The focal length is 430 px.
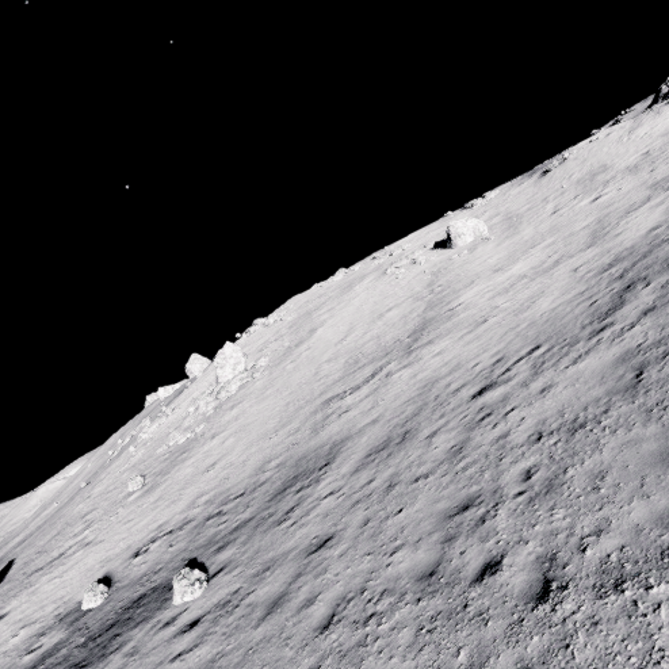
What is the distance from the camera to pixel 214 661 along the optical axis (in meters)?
9.00

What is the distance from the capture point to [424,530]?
8.92 metres

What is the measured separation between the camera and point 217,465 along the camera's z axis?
2412 cm

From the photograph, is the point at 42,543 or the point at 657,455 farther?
the point at 42,543

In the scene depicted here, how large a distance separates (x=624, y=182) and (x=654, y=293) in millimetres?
20517

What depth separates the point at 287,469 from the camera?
705 inches

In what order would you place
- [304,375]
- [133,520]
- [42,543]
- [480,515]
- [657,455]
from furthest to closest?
[42,543], [304,375], [133,520], [480,515], [657,455]

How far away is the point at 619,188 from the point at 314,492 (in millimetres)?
27597

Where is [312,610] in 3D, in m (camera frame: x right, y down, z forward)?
(-0.46, 5.65, 8.68)

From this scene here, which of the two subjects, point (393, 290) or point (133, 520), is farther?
point (393, 290)

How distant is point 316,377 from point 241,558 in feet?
52.0

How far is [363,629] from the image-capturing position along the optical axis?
736 cm

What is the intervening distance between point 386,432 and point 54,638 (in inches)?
569

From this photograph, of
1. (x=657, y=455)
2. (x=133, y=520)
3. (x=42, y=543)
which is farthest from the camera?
(x=42, y=543)

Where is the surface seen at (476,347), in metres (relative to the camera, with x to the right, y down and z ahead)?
(5.84, 0.58, 17.88)

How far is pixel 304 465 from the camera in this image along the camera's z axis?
17.2m

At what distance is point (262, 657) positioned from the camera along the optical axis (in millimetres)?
8223

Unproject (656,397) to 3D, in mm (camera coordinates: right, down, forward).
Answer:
(6317, 1261, 8483)

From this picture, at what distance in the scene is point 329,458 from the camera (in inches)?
639

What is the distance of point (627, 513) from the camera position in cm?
638

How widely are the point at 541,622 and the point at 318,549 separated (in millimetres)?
6240

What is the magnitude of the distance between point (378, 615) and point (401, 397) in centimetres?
1070

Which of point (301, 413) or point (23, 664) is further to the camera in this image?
point (301, 413)
